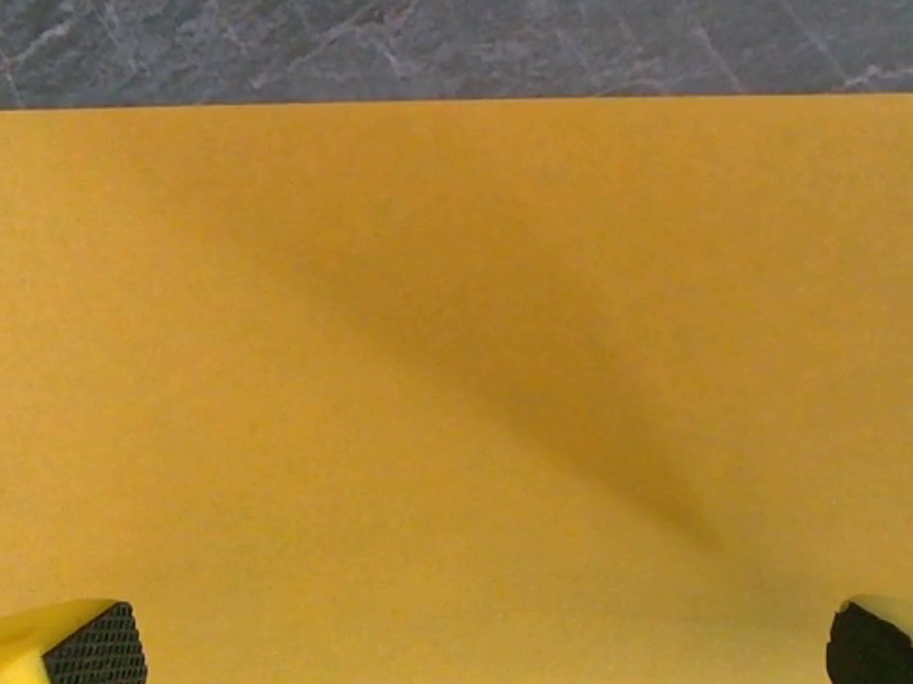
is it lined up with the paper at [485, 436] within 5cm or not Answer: yes
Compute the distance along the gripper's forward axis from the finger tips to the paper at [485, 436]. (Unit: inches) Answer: roughly 0.6in
